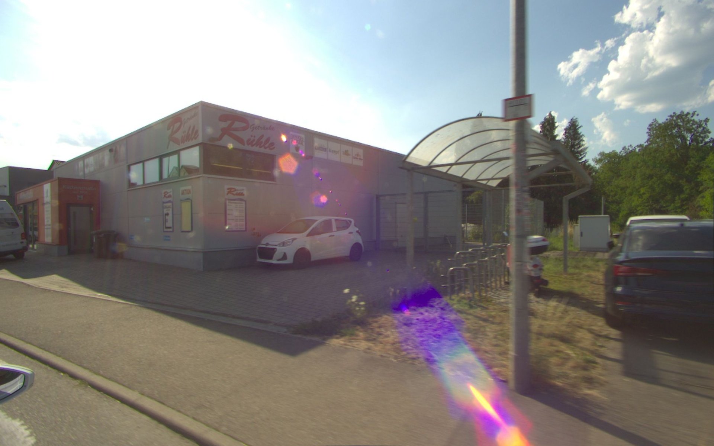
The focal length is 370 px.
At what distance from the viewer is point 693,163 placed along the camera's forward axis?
5445cm

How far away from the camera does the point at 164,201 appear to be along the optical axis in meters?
12.2

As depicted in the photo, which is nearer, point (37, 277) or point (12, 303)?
point (12, 303)

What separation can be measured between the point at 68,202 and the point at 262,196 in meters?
9.74

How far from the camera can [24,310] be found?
6.78m

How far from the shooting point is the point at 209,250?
34.6 feet

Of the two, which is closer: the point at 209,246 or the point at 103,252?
the point at 209,246

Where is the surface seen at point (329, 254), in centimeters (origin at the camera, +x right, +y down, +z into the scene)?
(-87, 73, 1144)

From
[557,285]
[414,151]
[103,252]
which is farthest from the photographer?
[103,252]

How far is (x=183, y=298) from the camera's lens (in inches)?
295

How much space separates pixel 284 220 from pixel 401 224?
24.3 feet

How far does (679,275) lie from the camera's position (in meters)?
4.12

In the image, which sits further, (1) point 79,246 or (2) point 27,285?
(1) point 79,246

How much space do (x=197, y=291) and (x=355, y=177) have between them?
9.09m

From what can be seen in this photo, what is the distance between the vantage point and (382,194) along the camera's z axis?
56.3 ft

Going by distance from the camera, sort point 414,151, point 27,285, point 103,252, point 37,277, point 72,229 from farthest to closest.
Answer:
point 72,229, point 103,252, point 37,277, point 27,285, point 414,151

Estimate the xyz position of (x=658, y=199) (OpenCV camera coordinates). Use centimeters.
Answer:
(5477, -525, 6648)

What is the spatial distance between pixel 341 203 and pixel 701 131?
243ft

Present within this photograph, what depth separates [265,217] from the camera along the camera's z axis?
12.1 m

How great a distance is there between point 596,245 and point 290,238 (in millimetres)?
12144

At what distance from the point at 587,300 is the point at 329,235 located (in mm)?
7031

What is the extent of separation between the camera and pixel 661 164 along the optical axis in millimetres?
58975

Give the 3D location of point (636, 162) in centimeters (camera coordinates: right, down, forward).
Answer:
(5133, -1191, 6726)
